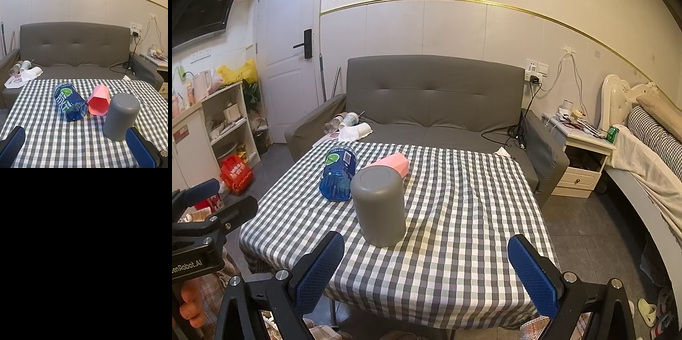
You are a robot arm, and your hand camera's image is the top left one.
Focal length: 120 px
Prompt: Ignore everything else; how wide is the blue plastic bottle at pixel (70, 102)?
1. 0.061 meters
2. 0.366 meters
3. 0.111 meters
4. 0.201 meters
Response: 1

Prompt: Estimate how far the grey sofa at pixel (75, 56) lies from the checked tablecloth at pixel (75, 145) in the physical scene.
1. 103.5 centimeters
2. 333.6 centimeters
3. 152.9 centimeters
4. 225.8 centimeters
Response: 1

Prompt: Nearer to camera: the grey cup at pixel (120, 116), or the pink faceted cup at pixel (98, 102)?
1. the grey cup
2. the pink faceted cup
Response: 1

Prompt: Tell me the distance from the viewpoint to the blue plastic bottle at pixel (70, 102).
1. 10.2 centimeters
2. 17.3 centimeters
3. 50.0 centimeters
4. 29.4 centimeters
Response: 4

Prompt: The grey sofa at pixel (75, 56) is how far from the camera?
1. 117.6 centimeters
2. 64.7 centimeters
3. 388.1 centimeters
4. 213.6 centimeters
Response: 1

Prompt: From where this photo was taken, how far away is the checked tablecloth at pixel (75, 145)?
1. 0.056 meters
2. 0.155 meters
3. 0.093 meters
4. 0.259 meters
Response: 4

